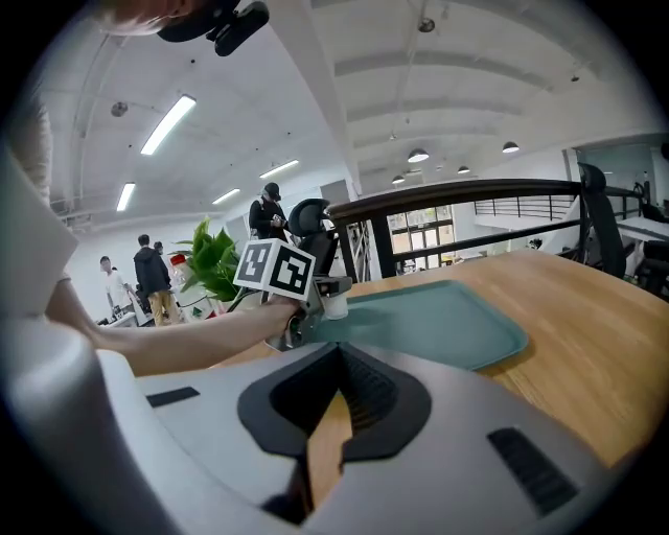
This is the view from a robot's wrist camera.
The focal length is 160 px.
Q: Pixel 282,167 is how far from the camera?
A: Approximately 378.2 cm.
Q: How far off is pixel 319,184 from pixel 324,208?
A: Looks like 487.0 cm.
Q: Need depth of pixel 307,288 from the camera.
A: 22.7 cm or so.
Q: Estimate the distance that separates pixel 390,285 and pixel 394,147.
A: 657.4 cm or so.
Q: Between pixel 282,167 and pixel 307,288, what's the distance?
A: It comes to 469.3 cm.
